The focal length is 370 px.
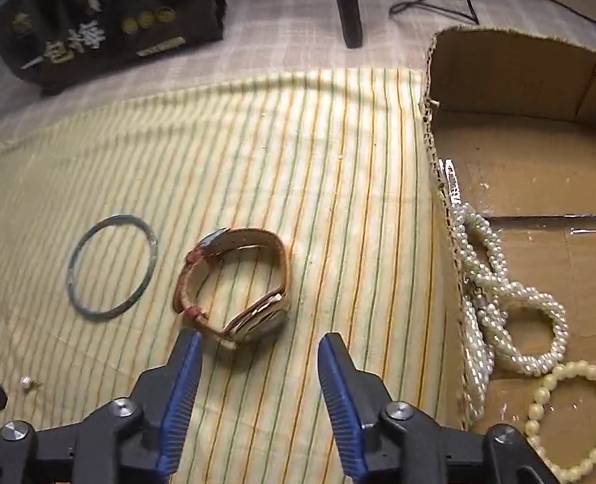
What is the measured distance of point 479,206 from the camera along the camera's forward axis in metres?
0.182

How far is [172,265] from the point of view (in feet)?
0.668

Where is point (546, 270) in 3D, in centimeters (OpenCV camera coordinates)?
(13.4, 1.5, 16.4)

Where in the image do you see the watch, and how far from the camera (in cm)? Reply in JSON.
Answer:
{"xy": [234, 284], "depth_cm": 19.3}

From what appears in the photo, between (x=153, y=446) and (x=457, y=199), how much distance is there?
0.591 ft

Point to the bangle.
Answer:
[112,267]

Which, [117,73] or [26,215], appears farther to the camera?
[117,73]

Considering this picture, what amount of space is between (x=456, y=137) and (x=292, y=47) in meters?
0.159

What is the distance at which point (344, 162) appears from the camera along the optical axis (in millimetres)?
216

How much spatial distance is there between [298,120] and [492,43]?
136 millimetres

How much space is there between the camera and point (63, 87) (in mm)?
319

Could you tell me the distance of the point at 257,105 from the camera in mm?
245

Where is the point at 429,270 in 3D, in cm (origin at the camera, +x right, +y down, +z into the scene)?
(6.7, 1.4, 18.0)

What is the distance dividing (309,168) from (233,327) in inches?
4.20

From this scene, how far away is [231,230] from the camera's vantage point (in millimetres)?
187

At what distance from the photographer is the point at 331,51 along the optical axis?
0.270 meters

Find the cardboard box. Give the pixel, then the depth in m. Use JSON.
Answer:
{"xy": [552, 96], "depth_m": 0.187}

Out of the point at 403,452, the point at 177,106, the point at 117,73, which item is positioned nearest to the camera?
the point at 403,452

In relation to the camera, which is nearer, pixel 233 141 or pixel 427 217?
pixel 427 217

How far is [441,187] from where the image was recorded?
0.129 metres

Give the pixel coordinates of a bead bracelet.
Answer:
(572, 416)
